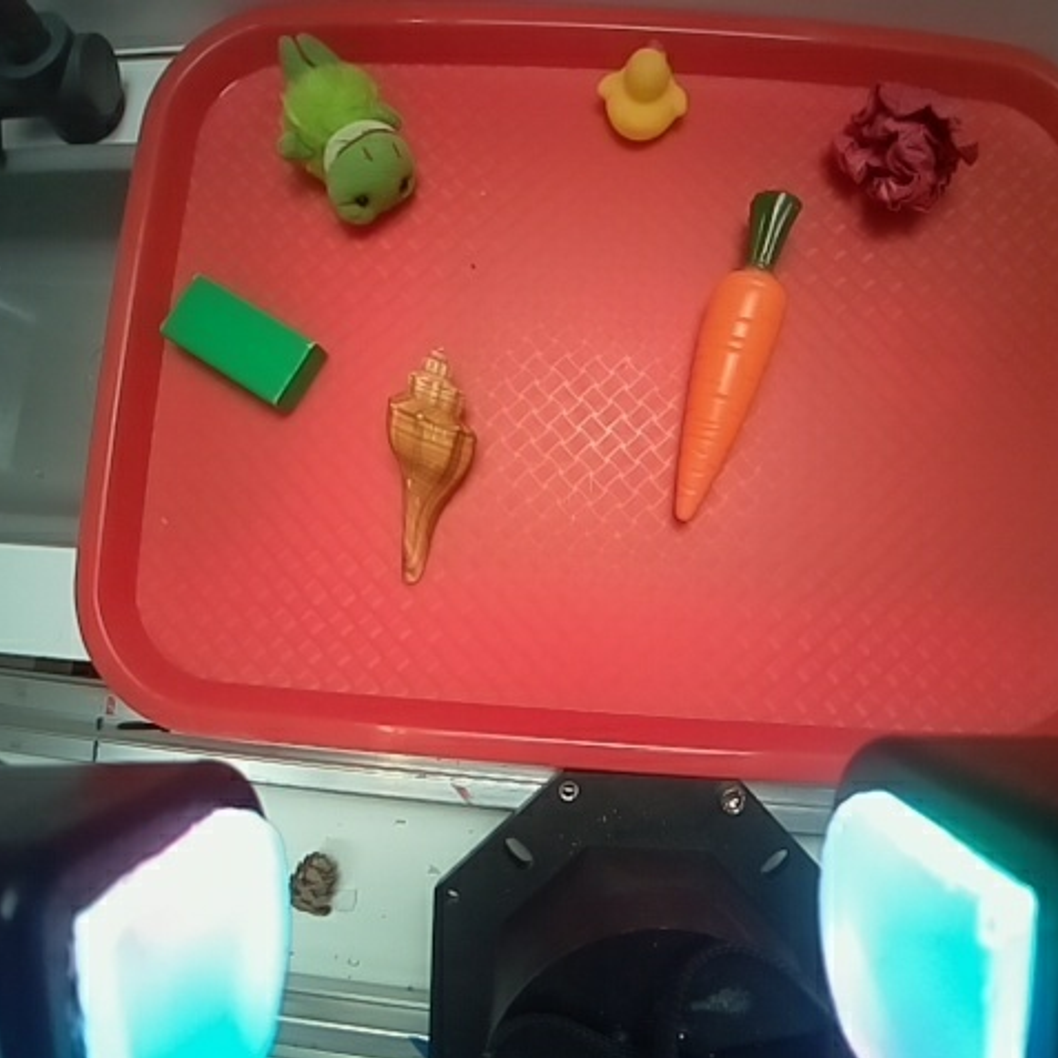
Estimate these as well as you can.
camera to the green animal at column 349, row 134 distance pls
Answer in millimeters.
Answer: 272 millimeters
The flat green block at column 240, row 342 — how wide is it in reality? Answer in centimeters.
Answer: 3.1 centimeters
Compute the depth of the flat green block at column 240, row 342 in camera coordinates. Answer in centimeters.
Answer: 28.6 centimeters
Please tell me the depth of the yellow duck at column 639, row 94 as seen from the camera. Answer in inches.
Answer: 11.4 inches
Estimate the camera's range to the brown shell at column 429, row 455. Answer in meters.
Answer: 0.273 meters
